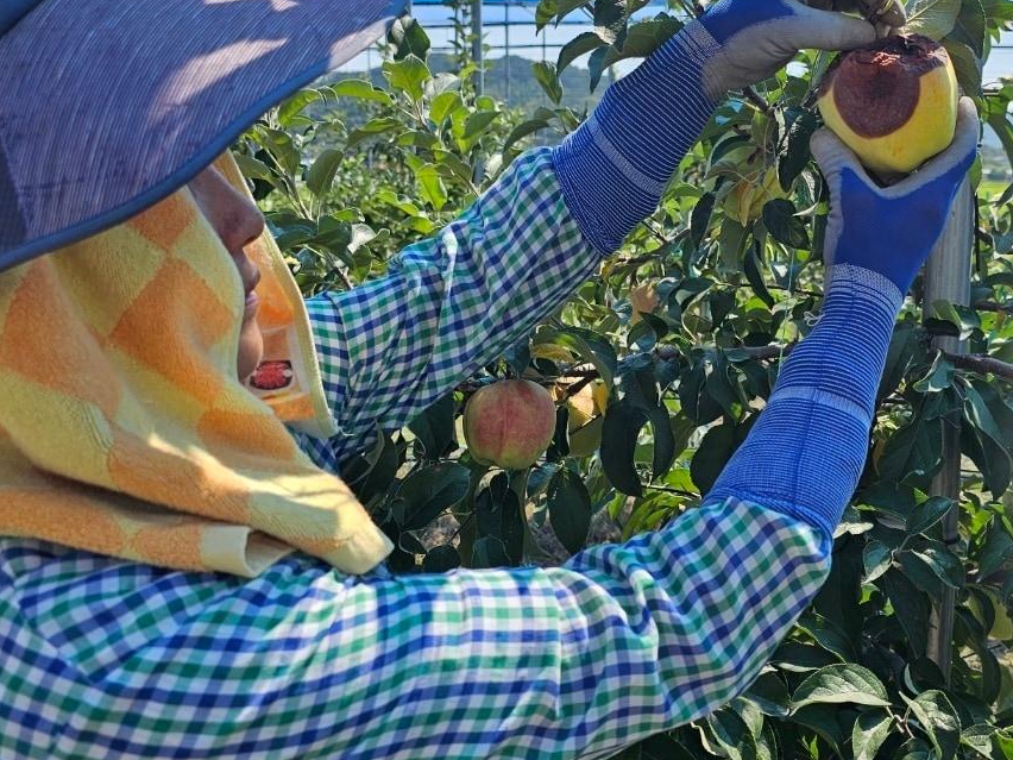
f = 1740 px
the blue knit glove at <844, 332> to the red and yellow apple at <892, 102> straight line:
17 cm
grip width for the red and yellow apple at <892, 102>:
9 cm
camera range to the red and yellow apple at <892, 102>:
109 cm
